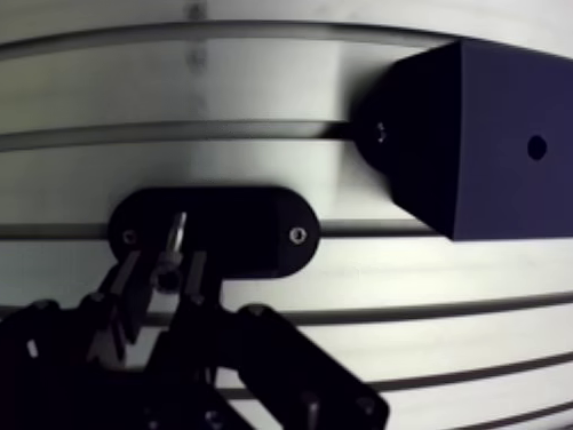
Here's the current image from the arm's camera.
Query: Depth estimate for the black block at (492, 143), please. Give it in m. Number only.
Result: 0.150
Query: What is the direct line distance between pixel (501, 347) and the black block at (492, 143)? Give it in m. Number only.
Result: 0.167
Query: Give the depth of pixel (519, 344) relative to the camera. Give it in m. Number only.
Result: 0.256
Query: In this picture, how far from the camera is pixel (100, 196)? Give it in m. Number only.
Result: 0.209
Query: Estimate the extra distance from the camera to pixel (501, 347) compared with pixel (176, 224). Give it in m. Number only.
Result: 0.061
